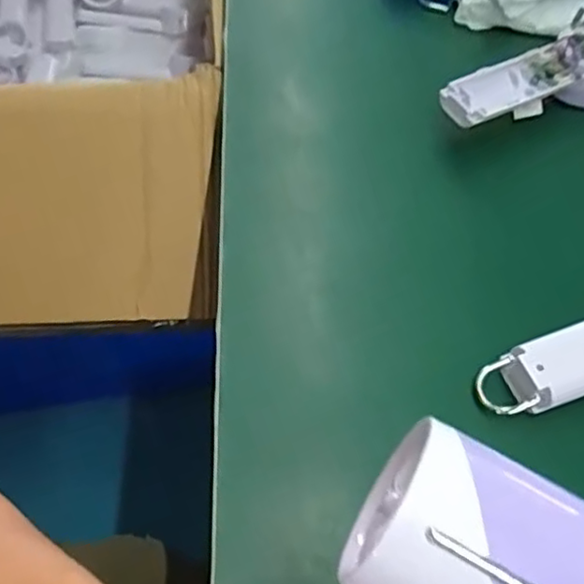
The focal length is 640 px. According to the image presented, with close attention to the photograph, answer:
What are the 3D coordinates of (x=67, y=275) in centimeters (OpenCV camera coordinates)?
(-23.4, -1.6, 64.9)

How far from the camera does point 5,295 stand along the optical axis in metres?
0.644

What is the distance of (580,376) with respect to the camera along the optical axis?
0.403 m

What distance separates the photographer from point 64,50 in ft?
2.817

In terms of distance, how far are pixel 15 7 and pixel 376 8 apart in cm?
52.1

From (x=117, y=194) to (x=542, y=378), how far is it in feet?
1.269

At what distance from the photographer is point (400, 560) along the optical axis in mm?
188

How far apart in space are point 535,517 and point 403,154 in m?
0.421

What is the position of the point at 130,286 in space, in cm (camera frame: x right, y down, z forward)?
(-17.0, -0.4, 66.0)

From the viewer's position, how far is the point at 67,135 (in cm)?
56.7

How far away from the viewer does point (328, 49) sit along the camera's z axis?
0.628 metres

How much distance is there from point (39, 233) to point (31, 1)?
49.5 cm

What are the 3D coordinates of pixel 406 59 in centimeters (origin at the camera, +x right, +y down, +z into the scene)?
(9.7, -20.4, 63.0)

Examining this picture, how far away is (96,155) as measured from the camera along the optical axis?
57.0 centimetres

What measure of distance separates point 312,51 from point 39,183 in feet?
0.905

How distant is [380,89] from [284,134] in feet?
0.340

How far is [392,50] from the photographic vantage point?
0.635m

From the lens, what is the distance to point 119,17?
0.904 meters
